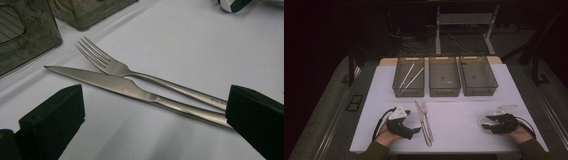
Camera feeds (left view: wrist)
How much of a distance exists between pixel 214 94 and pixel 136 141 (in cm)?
10.1

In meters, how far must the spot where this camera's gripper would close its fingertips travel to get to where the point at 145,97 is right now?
0.036

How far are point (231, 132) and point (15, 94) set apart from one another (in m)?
0.211

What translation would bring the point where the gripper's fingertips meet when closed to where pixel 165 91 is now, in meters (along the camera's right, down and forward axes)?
(0.015, 0.005, 0.045)

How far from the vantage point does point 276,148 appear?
0.199 ft

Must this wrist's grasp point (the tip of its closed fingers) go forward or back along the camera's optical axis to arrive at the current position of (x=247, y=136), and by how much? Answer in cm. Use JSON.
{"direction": "back", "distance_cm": 4.1}

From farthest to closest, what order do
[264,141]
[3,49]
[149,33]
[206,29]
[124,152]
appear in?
[206,29] > [149,33] > [3,49] > [124,152] > [264,141]

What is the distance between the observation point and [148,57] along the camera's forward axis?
0.625 feet

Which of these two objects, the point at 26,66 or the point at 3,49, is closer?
the point at 3,49

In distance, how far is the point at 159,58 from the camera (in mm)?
190

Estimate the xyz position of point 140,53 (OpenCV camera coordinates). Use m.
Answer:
(-0.001, -0.035, 0.194)

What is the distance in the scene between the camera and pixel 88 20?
0.206m

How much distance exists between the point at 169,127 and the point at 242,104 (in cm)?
7.3

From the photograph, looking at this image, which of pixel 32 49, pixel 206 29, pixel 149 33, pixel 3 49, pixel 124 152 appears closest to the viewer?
pixel 124 152

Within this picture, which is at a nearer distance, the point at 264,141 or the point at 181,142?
the point at 264,141

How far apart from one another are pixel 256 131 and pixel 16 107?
0.592ft

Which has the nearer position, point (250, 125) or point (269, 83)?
point (250, 125)

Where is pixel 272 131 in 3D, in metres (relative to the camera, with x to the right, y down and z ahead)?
(0.054, 0.022, 0.060)

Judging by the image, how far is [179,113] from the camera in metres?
0.143

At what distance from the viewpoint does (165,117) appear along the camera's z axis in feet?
0.458

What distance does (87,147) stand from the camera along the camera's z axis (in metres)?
0.117

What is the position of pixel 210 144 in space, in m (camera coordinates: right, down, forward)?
(0.061, 0.057, 0.128)

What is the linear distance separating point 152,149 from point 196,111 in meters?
0.056

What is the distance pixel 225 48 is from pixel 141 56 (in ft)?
0.432

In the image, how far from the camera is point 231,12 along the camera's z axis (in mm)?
296

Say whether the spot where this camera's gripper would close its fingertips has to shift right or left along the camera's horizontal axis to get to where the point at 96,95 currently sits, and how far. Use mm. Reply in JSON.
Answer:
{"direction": "left", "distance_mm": 56}

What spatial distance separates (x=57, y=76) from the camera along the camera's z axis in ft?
0.517
